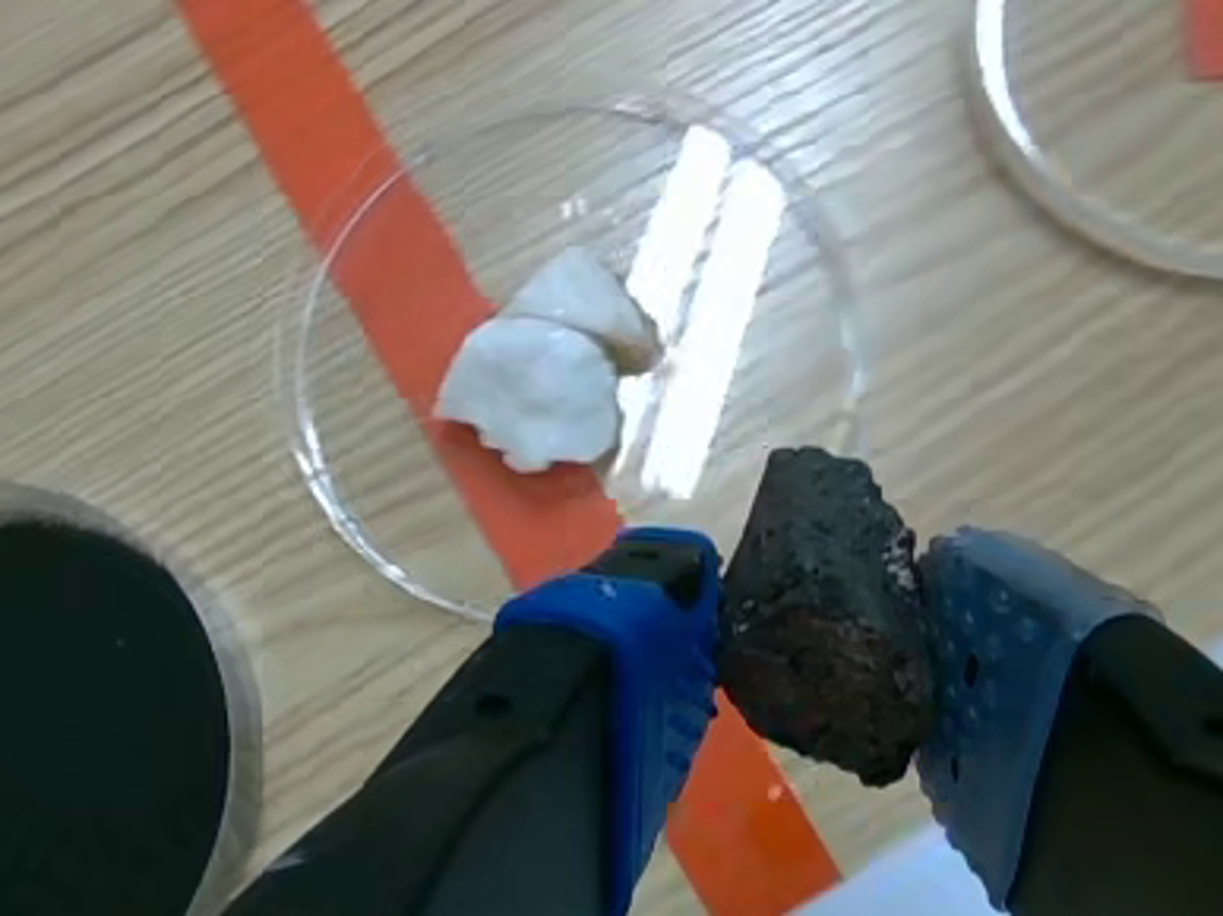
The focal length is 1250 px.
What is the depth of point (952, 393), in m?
0.205
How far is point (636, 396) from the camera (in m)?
0.207
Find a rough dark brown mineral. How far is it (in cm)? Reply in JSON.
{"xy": [826, 668], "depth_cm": 13.6}
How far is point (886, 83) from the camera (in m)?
0.218
